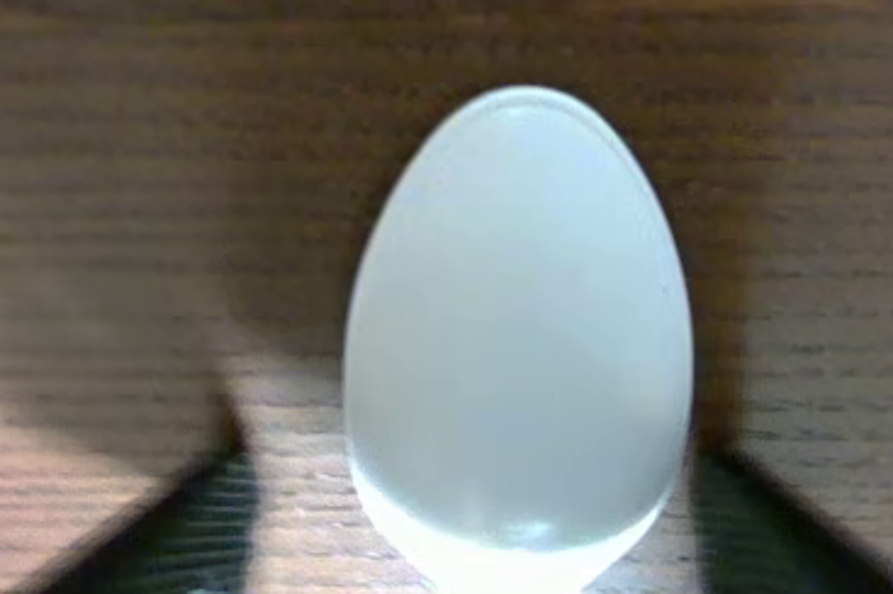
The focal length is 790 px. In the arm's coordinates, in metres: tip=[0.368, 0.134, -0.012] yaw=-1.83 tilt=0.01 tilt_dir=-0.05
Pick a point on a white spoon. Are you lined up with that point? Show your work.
White spoon: at (517, 327)
Where the gripper would land: (457, 491)
Gap right in the image ≈ 0.006 m
Gap up in the image ≈ 0.028 m
Image right, in the arm's axes = (cos(yaw), sin(yaw)) = (cos(-1.83), sin(-1.83)) = (-0.256, -0.967)
Image up, in the arm's axes = (-sin(yaw), cos(yaw)) = (0.967, -0.256)
Move = gap right × image right + gap up × image up = 0.006 × (-0.256, -0.967) + 0.028 × (0.967, -0.256) = (0.026, -0.013) m
Target = tip + move = (0.368, 0.134) + (0.026, -0.013) = (0.394, 0.121) m
Distance to move = √(0.026² + (-0.013)²) = 0.029 m
Lined up (within 0.02 m)? 0.029 ≥ 0.02, so no
